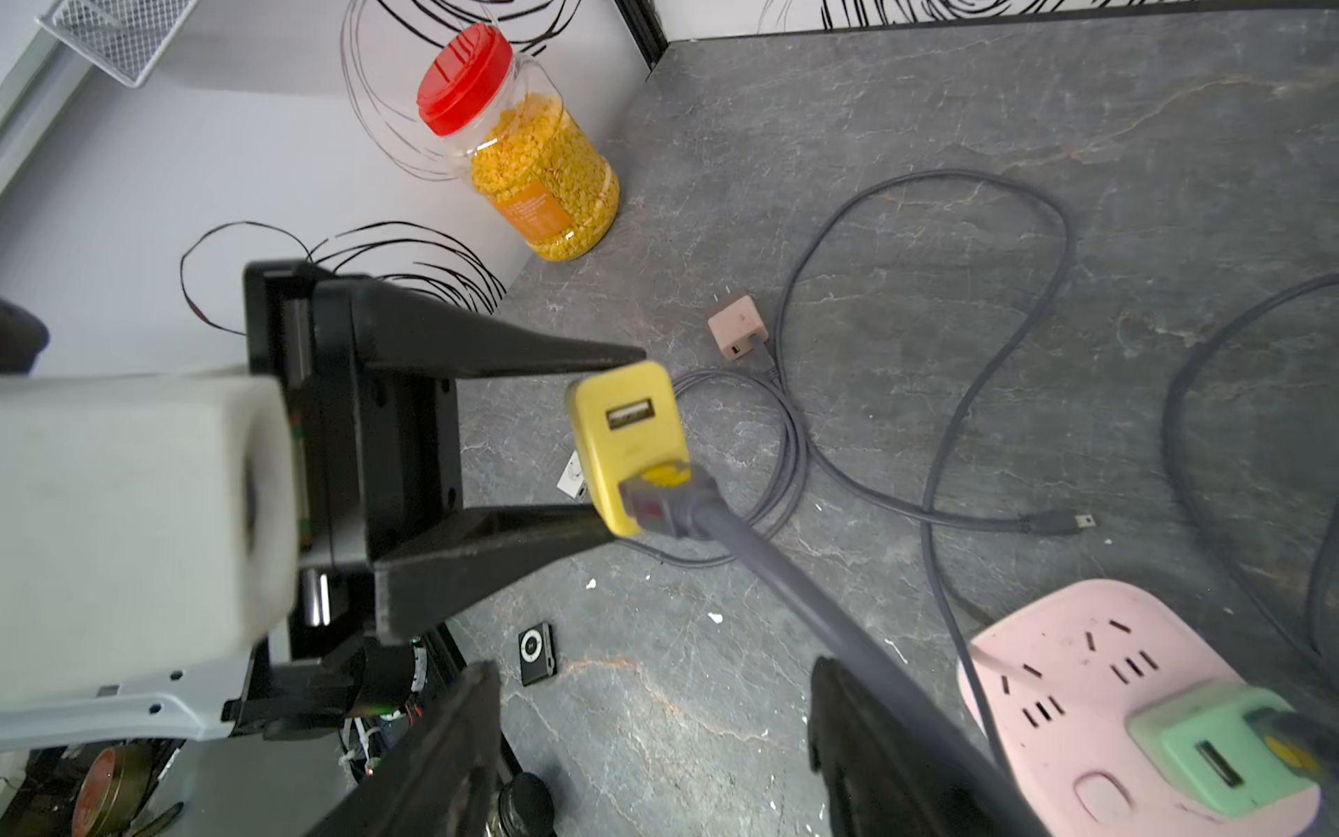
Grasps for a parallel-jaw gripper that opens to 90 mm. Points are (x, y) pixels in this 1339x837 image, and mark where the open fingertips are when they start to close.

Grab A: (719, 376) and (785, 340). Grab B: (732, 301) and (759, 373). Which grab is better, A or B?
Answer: B

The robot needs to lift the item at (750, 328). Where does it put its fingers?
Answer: [[711, 354], [776, 318]]

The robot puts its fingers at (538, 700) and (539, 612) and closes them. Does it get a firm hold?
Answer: Yes

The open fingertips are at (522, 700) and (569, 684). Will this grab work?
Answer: No

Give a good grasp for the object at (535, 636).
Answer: [[515, 663], [567, 646]]

